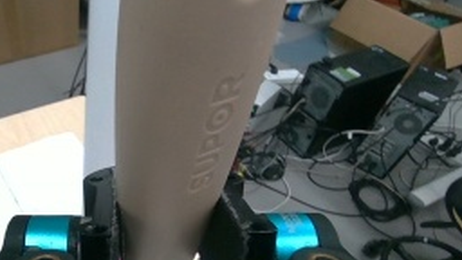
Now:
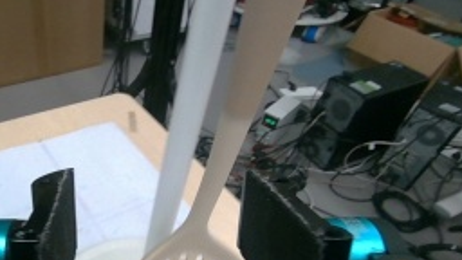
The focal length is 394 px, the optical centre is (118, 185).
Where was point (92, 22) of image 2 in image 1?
[67, 1]
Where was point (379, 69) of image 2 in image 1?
[360, 55]
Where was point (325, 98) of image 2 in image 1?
[305, 85]
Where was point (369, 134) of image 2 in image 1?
[347, 122]
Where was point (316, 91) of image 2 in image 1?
[298, 74]
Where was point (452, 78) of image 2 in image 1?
[432, 60]
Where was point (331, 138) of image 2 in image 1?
[310, 125]
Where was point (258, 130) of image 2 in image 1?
hidden
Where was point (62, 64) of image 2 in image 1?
[36, 46]
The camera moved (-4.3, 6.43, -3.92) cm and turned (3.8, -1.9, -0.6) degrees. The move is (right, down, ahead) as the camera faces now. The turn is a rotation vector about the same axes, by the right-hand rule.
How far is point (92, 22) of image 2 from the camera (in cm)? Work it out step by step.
Same point in image 1: (67, 1)
Lens distortion: small
Corrected for the turn = (67, 1) rotated by (-3.8, 1.9, 0.6) degrees = (83, 32)
Shift in y = 32 - 22 = 10 px
Pixels from centre = 32 - 185 = -153 px
Depth = (focal length * move down - pixels from centre * move ahead) / shift = (394 * 6.43 - (-153) * (-3.92)) / 10 = (2533.42 - 599.76) / 10 = 1933.66 / 10 = 193.4 cm
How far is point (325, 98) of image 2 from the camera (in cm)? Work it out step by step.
Same point in image 1: (305, 85)
Lens distortion: small
Corrected for the turn = (305, 85) rotated by (-3.8, 1.9, 0.6) degrees = (319, 113)
Shift in y = 113 - 98 = 15 px
Pixels from centre = 113 - 185 = -72 px
Depth = (focal length * move down - pixels from centre * move ahead) / shift = (394 * 6.43 - (-72) * (-3.92)) / 15 = (2533.42 - 282.24) / 15 = 2251.18 / 15 = 150.1 cm
